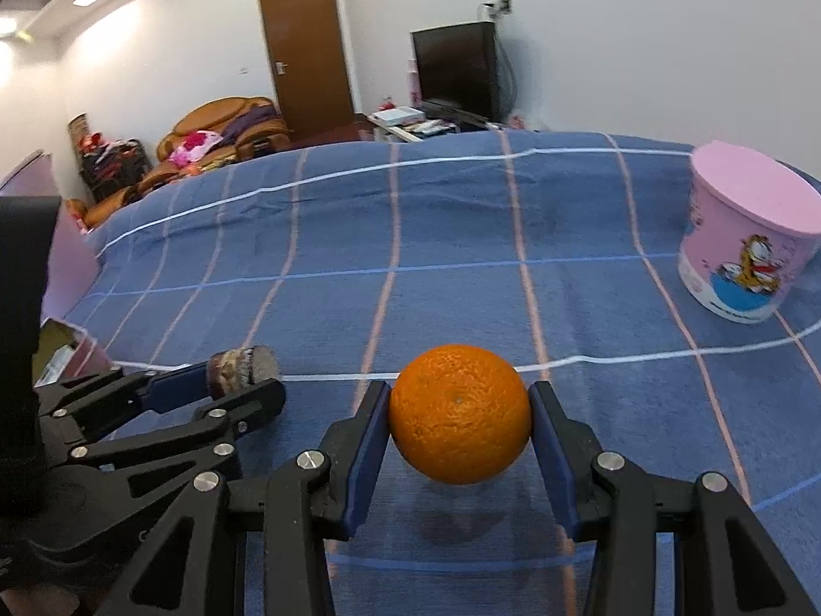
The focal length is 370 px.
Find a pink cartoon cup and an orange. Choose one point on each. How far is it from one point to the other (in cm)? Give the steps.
Pink cartoon cup: at (757, 223), depth ~ 13.6 cm
Orange: at (457, 412), depth ~ 9.8 cm
Offset across the image ~ 16.8 cm
Depth offset = 13.6 - 9.8 = 3.8 cm
Distance = sqrt(offset across the image**2 + depth offset**2) = sqrt(16.8**2 + 3.8**2) = 17.2 cm
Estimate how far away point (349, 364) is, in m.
0.19
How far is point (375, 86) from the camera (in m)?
3.05
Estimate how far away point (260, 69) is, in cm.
298.2
